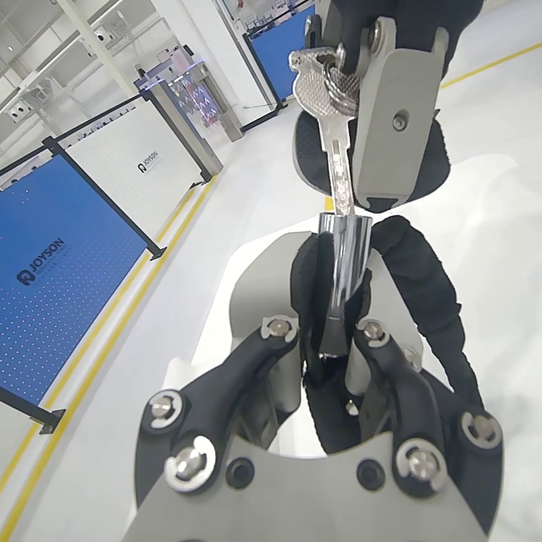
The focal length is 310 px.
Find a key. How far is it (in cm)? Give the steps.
Location: (310, 88)
Edges: (309, 49), (354, 204)
Size in the image = √((354 − 309)² + (204 − 49)²) = 161 px
Physical size ≈ 5.6 cm
Distance from the camera = focal length × physical size / size in the image = 310 × 5.6 / 161 = 10.8 cm
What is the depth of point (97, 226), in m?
2.306
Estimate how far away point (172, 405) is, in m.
0.067
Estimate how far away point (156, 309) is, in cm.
207.0
